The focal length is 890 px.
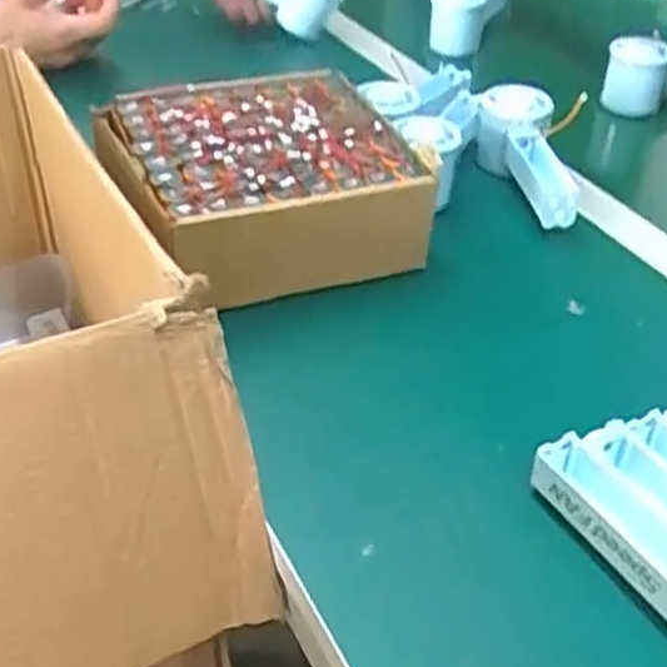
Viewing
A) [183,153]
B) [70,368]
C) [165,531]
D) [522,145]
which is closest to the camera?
[70,368]

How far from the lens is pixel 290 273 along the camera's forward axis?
58.7 centimetres

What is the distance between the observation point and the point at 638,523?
0.493m

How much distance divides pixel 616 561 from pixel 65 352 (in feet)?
0.896

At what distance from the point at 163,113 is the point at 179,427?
0.288m

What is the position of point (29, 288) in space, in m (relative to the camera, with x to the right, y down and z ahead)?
(-0.257, -0.038, 0.741)

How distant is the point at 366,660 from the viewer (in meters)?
0.862

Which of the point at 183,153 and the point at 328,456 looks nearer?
the point at 183,153

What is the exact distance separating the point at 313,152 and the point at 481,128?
191 mm

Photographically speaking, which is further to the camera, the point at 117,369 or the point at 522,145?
the point at 522,145

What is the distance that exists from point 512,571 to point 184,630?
438mm

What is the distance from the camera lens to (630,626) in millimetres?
806

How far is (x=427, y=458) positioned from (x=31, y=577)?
0.412 metres

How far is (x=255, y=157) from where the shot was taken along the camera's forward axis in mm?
580

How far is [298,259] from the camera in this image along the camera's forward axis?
1.903ft

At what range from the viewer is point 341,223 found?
0.571 meters

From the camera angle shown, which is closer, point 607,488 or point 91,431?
point 91,431

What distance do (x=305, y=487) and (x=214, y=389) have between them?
0.351 m

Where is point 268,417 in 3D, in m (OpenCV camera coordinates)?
(-0.052, 0.067, 0.710)

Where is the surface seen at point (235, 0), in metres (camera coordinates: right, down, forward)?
(-0.098, -0.334, 0.889)

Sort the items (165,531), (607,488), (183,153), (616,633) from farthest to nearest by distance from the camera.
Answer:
(616,633) > (183,153) > (607,488) > (165,531)

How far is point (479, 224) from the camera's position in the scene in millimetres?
704

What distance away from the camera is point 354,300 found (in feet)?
2.074
